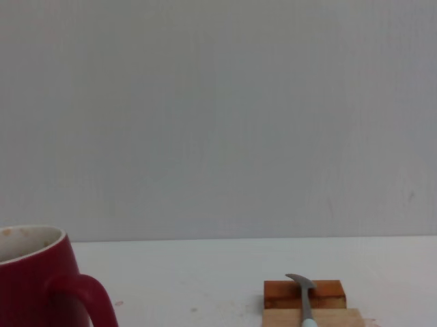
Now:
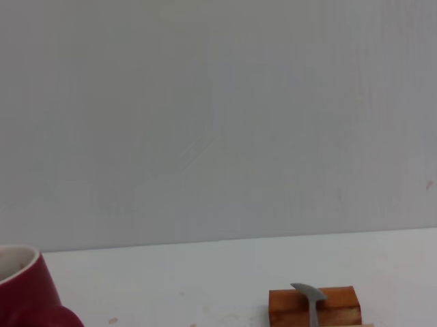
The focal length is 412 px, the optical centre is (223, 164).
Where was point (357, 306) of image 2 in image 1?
[343, 296]
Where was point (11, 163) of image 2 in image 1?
[24, 155]
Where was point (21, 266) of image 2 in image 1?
[45, 244]
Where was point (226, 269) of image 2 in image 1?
[223, 263]
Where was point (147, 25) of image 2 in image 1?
[162, 34]
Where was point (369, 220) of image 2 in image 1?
[356, 226]
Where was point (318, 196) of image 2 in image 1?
[311, 201]
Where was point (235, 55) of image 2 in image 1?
[242, 66]
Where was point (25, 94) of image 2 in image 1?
[42, 91]
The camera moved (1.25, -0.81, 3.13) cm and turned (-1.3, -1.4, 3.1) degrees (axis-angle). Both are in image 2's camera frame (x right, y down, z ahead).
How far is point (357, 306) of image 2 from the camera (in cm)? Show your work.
Same point in image 1: (343, 296)
Lens distortion: small
With the camera's turn undone = (343, 296) rotated by (1.3, 1.4, -3.1) degrees = (360, 280)
Disparity in y = 280 − 306 = -26 px
Pixels from centre = 280 − 164 = 116 px
Depth = (focal length × move down − pixels from centre × move ahead) / disparity = (412 × (-0.81) − 116 × 3.13) / (-26) = (-333.72 − 363.08) / (-26) = -696.8 / (-26) = 26.8 cm
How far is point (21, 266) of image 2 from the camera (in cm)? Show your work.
Same point in image 1: (45, 244)
Lens distortion: small
With the camera's turn undone = (45, 244) rotated by (1.3, 1.4, -3.1) degrees = (62, 243)
Disparity in x = 62 − 21 = 41 px
Pixels from centre = 62 − 223 = -161 px
Depth = (focal length × move right − pixels from centre × move ahead) / disparity = (412 × 1.25 − (-161) × 3.13) / 41 = (515 − (-503.93)) / 41 = 1018.93 / 41 = 24.9 cm
